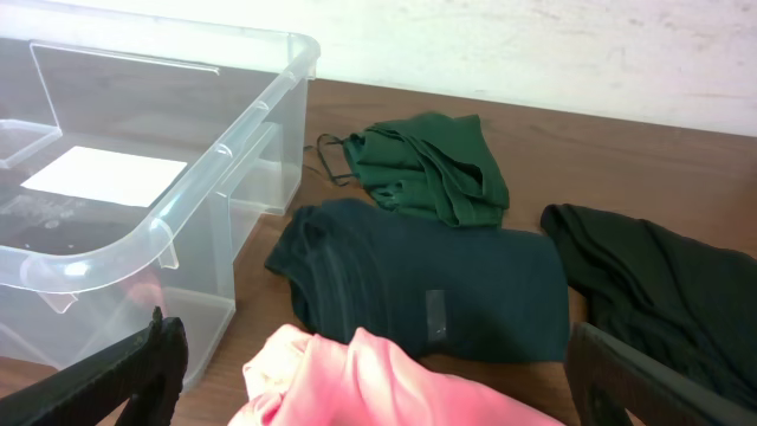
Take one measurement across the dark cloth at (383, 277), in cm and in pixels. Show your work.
Real span ≈ 21.7 cm
Opposite edges: (269, 256), (568, 313)
Span in the image = √((568 − 269)² + (313 − 256)²) = 304 px
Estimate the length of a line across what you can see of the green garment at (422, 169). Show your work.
Real span ≈ 13.6 cm
Opposite edges: (351, 169), (498, 169)
Span in the image = 498 − 351 = 147 px
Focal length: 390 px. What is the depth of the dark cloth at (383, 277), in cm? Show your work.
Distance = focal length × real span / span in the image = 390 × 21.7 / 304 = 27.8 cm
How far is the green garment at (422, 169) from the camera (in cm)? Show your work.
Distance = focal length × real span / span in the image = 390 × 13.6 / 147 = 36.1 cm
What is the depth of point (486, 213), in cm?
32.5
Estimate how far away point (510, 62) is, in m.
0.564
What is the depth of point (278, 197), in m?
0.346
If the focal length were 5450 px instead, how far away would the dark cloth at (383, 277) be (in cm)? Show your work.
Distance = focal length × real span / span in the image = 5450 × 21.7 / 304 = 389.0 cm
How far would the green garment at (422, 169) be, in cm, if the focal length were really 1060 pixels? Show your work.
Distance = focal length × real span / span in the image = 1060 × 13.6 / 147 = 98.1 cm
